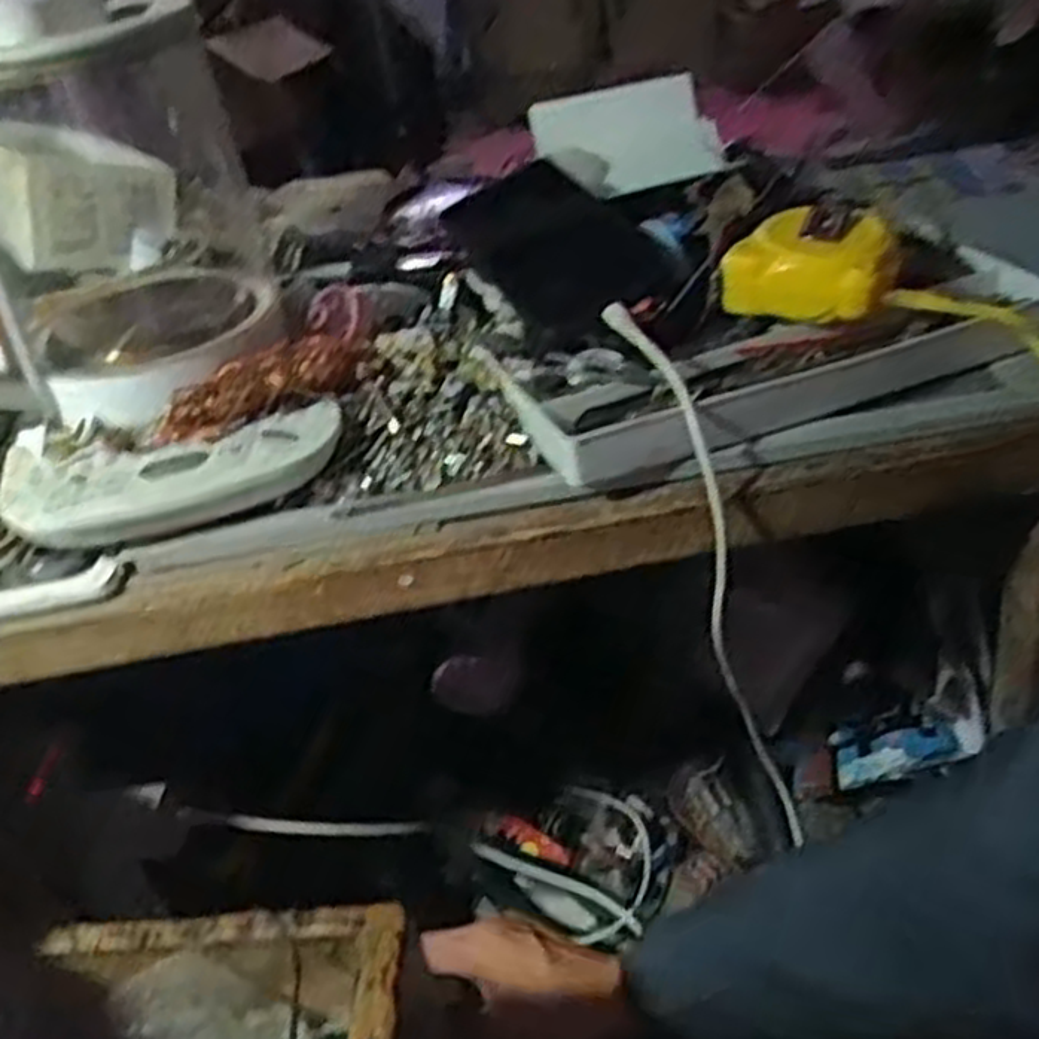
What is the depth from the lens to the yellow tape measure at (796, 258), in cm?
56.8
